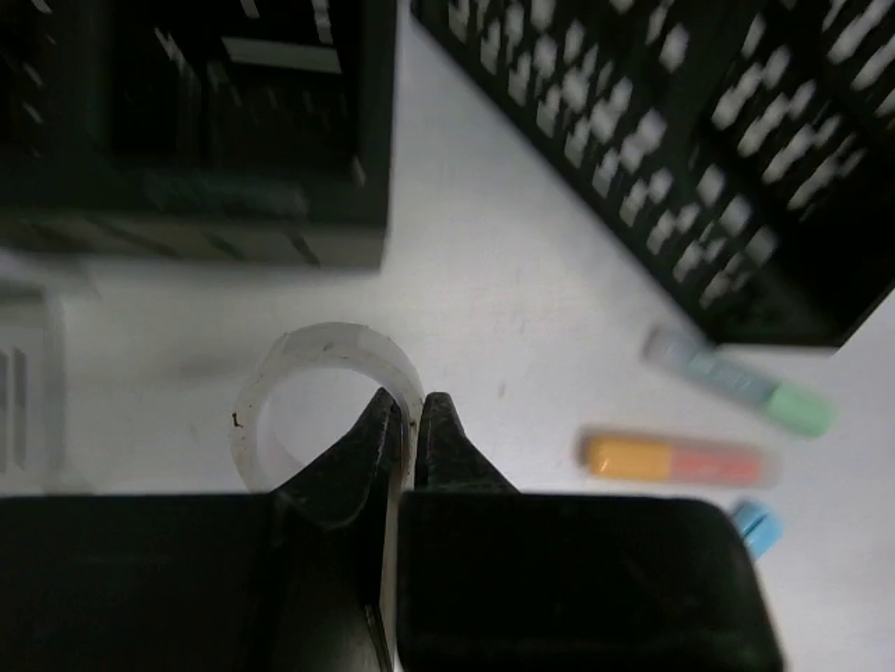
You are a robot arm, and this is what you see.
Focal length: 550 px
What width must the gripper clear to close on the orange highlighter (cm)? 2.6
